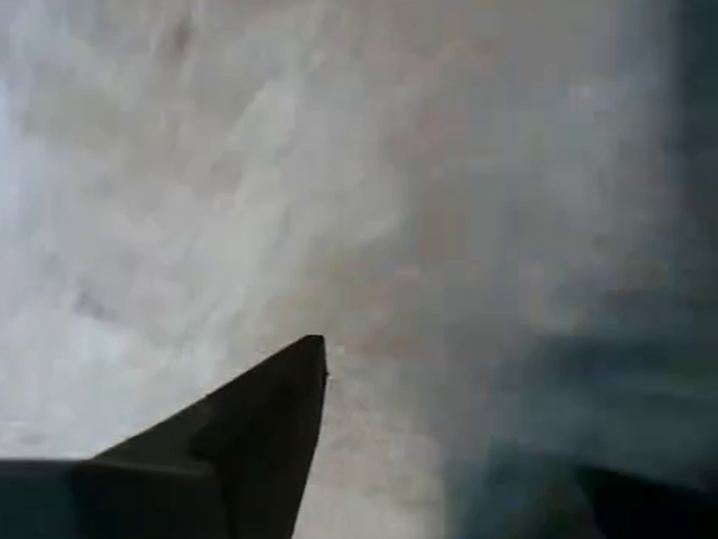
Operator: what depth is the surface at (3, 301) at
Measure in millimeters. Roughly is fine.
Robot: 195
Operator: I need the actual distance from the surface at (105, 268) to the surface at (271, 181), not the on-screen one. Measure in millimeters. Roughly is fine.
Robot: 69
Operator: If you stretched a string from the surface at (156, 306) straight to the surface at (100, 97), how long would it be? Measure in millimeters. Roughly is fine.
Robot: 77
